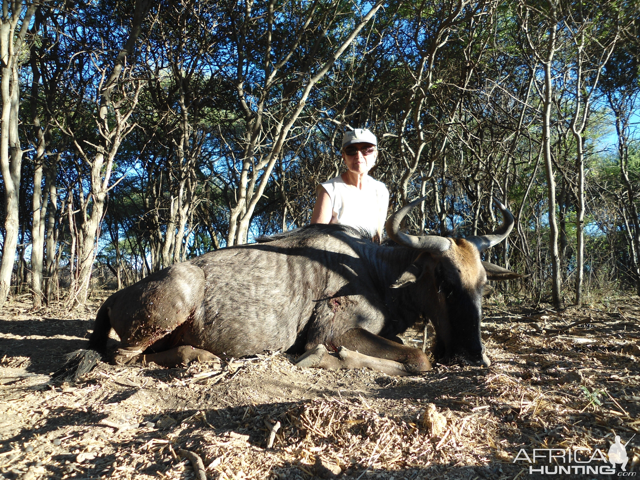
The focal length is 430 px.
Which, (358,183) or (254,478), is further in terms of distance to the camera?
(358,183)

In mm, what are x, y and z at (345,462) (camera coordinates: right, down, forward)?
(134, 1163, 2262)

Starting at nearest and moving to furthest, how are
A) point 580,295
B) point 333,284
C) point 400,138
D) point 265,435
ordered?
point 265,435
point 333,284
point 580,295
point 400,138

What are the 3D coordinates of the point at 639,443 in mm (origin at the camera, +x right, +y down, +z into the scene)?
(1676, 1070, 2268)

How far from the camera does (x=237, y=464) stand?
2.21 m

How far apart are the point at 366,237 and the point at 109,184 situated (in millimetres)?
14825

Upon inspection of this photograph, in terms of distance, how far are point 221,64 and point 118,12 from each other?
2363 mm

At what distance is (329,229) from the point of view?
506 centimetres

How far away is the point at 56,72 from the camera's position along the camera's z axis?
28.6ft

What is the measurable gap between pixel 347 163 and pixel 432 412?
3.80 meters

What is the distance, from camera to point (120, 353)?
422cm

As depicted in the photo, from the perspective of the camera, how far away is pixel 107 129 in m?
7.20

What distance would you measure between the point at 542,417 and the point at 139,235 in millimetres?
16726

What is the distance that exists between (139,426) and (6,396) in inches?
52.5

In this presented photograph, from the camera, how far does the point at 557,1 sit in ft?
21.6

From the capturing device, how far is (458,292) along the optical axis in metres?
4.16

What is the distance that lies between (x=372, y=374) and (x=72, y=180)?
41.3 feet

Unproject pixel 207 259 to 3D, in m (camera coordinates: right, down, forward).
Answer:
(-1.24, 0.21, 4.76)

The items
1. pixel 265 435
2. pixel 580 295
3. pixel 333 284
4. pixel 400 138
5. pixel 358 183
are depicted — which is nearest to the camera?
pixel 265 435

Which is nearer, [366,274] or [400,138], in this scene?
[366,274]

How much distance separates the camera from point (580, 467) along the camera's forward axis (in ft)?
7.07

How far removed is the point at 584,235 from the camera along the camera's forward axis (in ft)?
41.8
